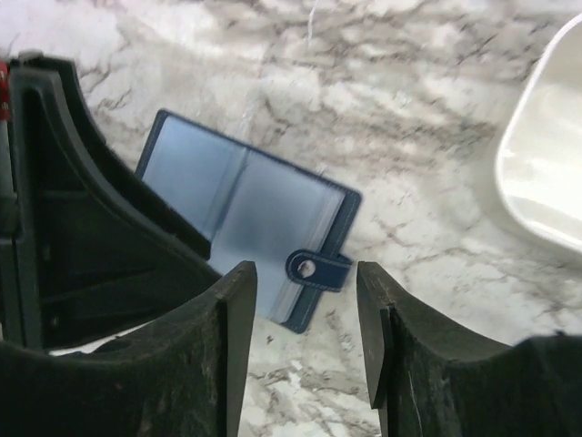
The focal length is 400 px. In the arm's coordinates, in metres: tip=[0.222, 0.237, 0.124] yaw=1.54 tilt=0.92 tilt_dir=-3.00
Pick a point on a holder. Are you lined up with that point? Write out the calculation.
Holder: pixel (247, 206)
Where the gripper would land, going straight down: (351, 253)
Offset right in the image ~ -0.069 m
Offset up in the image ~ 0.031 m
Image right, in the arm's axes = (cos(yaw), sin(yaw)) = (cos(1.54), sin(1.54)) = (0.031, 1.000)
Image up, in the arm's axes = (-sin(yaw), cos(yaw)) = (-1.000, 0.031)
Move = offset right * image right + offset up * image up = -0.069 * (0.031, 1.000) + 0.031 * (-1.000, 0.031) = (-0.033, -0.068) m
Goal = tip + move = (0.222, 0.237) + (-0.033, -0.068) = (0.189, 0.169) m
Length of the move = sqrt((-0.033)**2 + (-0.068)**2) = 0.076 m
Lined up (within 0.02 m)? 0.076 >= 0.02, so no
